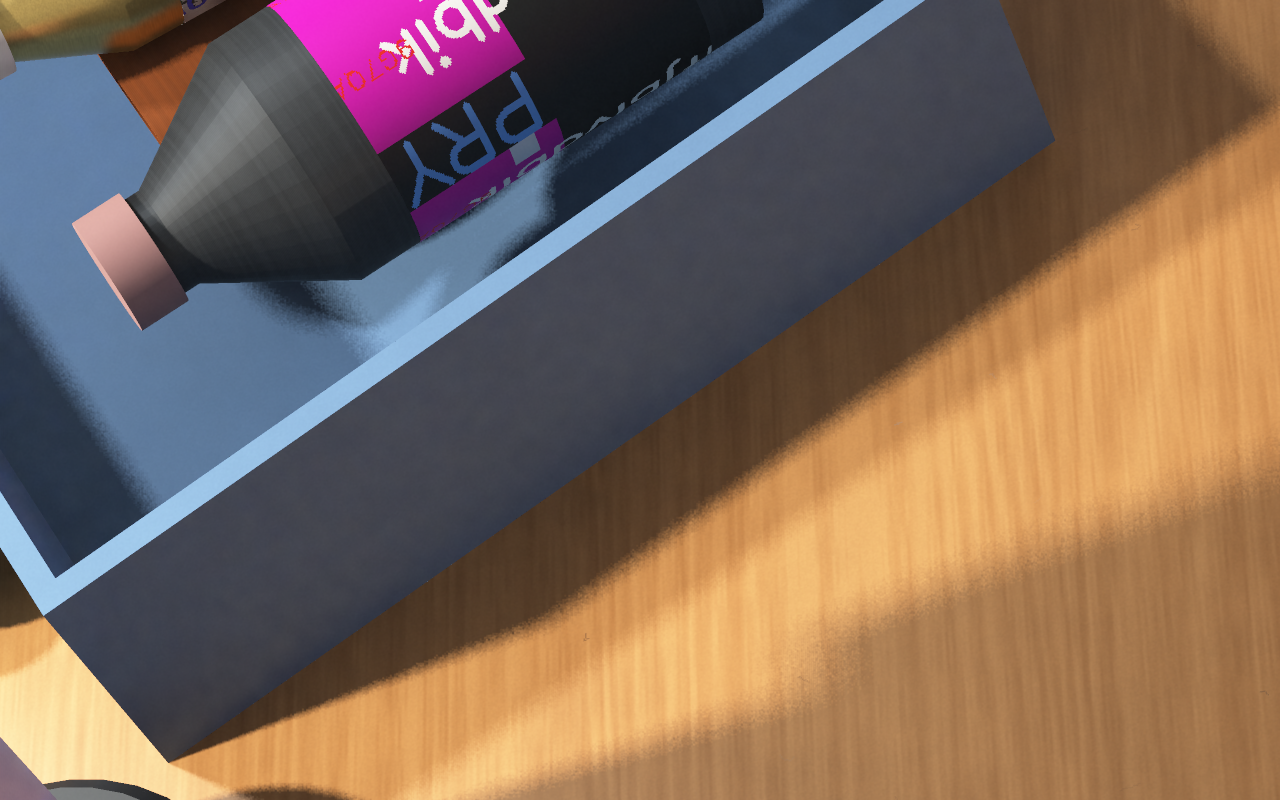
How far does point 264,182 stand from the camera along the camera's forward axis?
1.075 metres

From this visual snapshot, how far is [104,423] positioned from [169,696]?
0.098 metres

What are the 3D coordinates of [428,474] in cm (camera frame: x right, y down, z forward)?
(-4.9, 1.7, 109.1)

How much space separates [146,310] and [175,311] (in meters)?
0.090

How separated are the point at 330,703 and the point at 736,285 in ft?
0.453

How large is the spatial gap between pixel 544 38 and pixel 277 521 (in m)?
0.127

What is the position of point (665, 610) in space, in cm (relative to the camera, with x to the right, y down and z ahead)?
(0.6, 4.9, 109.4)

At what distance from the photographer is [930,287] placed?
1118 mm

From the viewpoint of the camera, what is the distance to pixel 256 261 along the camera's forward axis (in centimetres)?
108.8

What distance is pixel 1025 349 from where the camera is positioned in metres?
1.101

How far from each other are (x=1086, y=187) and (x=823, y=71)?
88 millimetres

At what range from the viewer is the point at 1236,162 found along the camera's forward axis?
111.1 cm

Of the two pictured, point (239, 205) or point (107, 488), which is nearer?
point (239, 205)

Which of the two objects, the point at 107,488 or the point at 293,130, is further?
the point at 107,488

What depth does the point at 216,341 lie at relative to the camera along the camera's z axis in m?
1.170

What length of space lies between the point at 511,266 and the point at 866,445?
0.326ft

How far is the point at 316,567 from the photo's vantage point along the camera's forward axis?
1092 millimetres

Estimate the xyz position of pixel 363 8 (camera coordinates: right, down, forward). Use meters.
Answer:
(-0.064, -0.090, 1.079)

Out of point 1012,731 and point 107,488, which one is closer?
point 1012,731

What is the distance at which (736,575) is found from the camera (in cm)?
109.3

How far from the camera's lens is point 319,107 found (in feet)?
3.515
